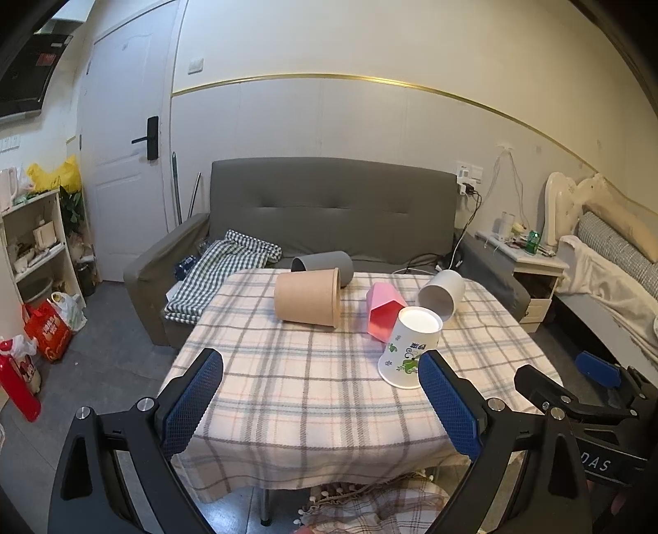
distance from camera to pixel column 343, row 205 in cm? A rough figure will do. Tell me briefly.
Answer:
Roughly 104 centimetres.
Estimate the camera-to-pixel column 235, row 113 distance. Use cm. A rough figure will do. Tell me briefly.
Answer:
Maybe 96 centimetres.
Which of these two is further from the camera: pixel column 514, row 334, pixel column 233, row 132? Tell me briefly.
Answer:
Pixel column 233, row 132 is farther.
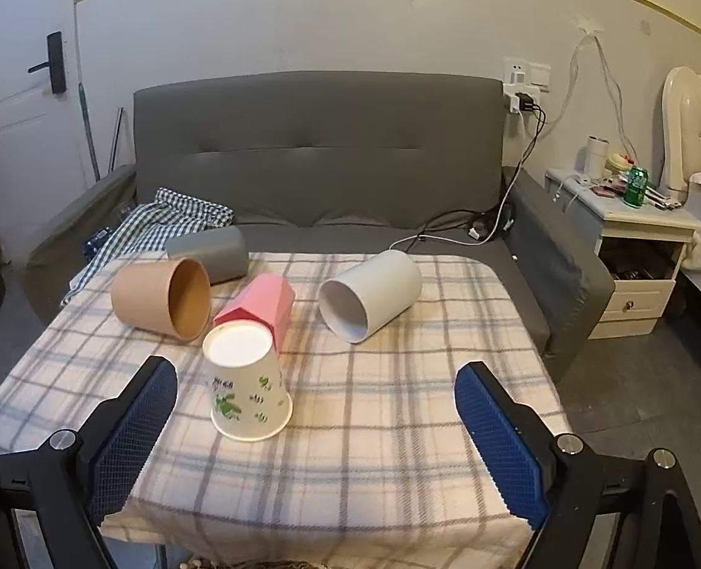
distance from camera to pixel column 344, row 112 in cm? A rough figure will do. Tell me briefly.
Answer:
Roughly 98 centimetres.
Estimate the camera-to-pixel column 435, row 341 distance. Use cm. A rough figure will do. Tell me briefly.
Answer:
Maybe 39 centimetres.
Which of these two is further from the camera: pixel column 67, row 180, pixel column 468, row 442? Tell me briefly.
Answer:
Pixel column 67, row 180 is farther.
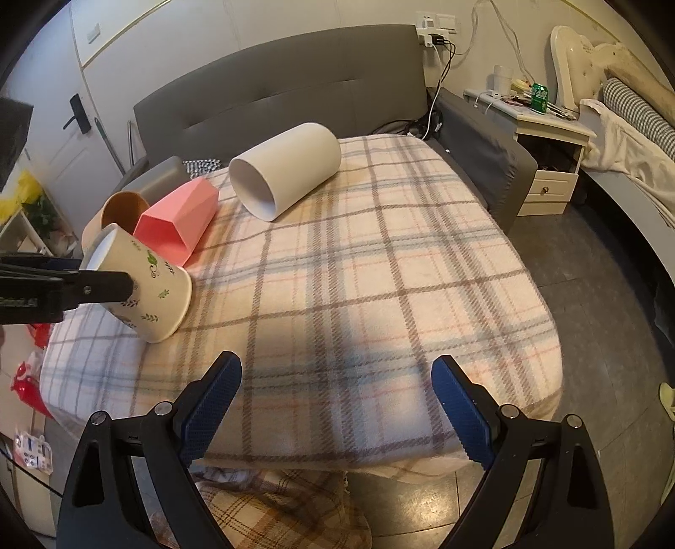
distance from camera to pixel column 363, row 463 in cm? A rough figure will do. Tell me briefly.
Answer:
Roughly 11 centimetres.
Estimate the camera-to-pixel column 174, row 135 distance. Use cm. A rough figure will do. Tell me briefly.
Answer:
Maybe 75 centimetres.
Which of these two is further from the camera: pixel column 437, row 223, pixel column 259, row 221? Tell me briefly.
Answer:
Pixel column 259, row 221 is farther.
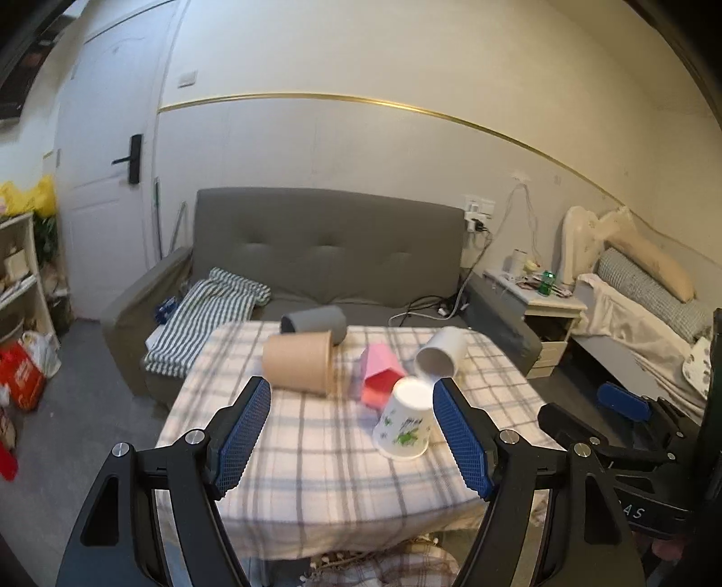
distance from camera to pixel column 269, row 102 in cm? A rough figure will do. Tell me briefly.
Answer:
Roughly 88 centimetres.
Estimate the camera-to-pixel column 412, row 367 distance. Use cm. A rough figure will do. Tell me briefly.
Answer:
Maybe 46 centimetres.
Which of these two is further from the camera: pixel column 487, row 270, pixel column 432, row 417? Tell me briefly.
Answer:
Pixel column 487, row 270 is farther.
